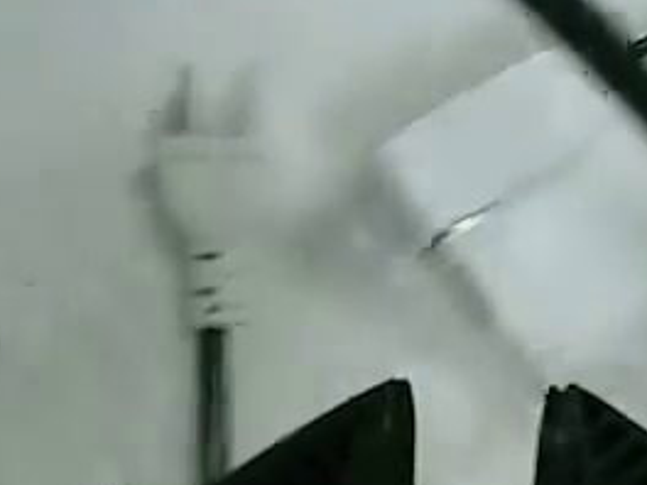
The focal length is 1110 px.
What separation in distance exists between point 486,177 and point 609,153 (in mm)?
33

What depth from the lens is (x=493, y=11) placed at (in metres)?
0.244

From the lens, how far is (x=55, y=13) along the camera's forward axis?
26.5 cm

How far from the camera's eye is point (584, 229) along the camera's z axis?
22.4 centimetres

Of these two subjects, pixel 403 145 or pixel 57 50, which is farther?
pixel 57 50

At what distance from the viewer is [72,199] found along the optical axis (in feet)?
0.818

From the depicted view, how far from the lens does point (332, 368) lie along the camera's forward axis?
0.225 meters

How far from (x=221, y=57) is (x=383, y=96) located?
0.038 meters

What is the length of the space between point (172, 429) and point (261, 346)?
24 millimetres

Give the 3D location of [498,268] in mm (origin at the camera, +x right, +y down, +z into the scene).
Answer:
(35, 5, 222)

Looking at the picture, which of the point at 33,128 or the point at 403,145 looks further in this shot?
the point at 33,128

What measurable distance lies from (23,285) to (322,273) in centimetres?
6.3

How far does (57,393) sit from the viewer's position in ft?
0.768

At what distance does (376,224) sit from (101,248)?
0.059 meters

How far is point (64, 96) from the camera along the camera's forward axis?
0.258 meters

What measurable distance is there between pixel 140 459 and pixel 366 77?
9.3 cm

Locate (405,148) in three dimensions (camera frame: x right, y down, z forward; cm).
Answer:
(1.5, -1.8, 20.7)

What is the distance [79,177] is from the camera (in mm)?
251

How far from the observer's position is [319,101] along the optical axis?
0.245m

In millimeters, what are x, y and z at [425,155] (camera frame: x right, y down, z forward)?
(19, -16, 207)
